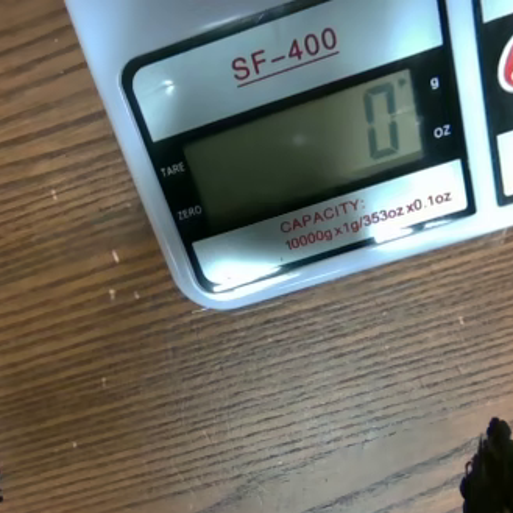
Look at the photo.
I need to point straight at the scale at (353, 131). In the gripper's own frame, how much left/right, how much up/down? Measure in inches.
Move the gripper 1.0 in to the right and 2.1 in up.

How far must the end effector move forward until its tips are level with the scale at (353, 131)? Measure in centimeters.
4.4 cm from the fingertips.

